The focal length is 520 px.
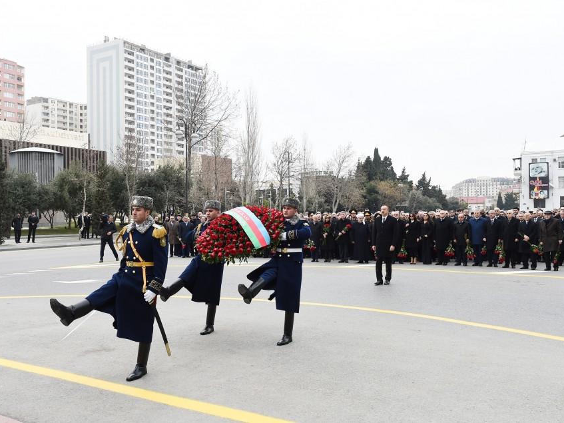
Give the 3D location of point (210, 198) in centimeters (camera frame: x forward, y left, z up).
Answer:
(5355, 731, 137)

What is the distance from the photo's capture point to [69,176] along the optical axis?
4885cm

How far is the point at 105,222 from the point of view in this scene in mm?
18776

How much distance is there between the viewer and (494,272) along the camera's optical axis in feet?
50.9

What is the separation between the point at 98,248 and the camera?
28.7 metres

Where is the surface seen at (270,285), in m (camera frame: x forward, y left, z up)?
(7.01, 0.15, -0.99)

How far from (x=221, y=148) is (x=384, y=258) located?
32.6m

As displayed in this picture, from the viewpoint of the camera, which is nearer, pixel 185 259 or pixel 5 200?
pixel 185 259

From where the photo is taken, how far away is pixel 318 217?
2063 cm

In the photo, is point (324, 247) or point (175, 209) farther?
point (175, 209)

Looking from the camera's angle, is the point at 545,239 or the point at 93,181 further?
the point at 93,181

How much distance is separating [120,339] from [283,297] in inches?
88.3

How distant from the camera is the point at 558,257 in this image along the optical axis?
17853 mm

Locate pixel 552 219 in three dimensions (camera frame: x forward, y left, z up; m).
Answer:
(16.73, -8.60, -0.25)

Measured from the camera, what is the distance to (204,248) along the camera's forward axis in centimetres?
674

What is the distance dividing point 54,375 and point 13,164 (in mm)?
53614

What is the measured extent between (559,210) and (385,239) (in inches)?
405

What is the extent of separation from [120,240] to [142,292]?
3.52ft

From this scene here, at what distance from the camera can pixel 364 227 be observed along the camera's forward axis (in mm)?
19237

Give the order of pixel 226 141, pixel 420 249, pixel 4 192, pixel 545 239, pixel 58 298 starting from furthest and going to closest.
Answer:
pixel 226 141
pixel 4 192
pixel 420 249
pixel 545 239
pixel 58 298

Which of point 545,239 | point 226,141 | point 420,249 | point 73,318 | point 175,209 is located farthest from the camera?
point 175,209

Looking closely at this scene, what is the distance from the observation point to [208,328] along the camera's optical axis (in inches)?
285

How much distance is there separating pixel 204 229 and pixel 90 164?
6495 cm
